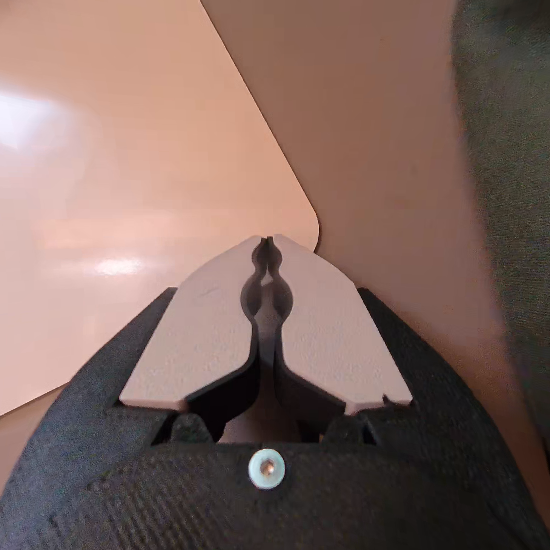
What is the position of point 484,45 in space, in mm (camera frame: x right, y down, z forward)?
(99, -109, 141)

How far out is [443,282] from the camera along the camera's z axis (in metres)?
0.143

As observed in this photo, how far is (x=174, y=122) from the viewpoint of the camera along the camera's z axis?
0.158 meters

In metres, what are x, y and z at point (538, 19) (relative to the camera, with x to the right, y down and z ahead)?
(0.105, -0.102, 0.119)

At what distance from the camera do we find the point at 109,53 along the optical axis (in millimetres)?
165

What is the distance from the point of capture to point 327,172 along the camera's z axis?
0.152 m

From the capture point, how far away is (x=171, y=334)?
80mm

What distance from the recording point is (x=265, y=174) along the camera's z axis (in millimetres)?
153

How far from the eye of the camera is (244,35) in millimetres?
162

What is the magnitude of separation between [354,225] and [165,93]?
0.124 metres

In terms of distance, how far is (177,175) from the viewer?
0.509 feet

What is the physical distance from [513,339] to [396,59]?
14.9 centimetres

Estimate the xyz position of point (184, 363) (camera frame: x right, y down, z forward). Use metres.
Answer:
(-0.022, 0.021, 0.073)

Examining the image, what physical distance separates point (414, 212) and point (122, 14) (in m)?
0.199

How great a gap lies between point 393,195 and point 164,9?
0.550ft

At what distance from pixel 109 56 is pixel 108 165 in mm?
66

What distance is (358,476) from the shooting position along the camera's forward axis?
0.051 m

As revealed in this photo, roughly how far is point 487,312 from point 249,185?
12.6 centimetres
